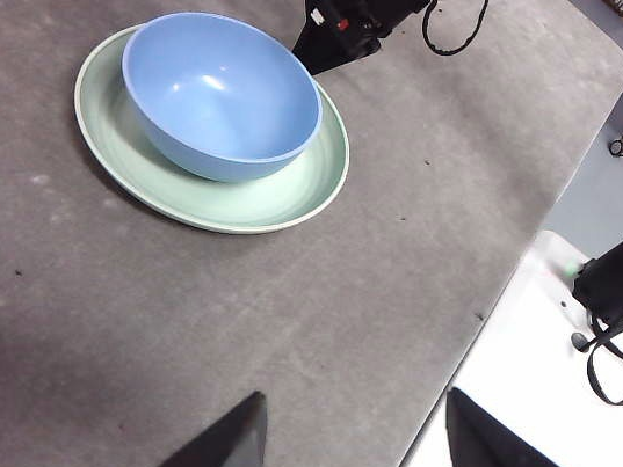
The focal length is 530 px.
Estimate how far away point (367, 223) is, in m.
0.44
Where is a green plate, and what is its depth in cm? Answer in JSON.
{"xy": [270, 203], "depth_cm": 40.2}
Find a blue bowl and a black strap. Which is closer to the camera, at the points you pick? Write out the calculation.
Blue bowl: at (226, 101), depth ≈ 42.1 cm
Black strap: at (602, 336), depth ≈ 46.7 cm
Depths: 42.1 < 46.7
Closer to the camera: blue bowl
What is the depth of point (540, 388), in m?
0.43
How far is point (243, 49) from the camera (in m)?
0.41
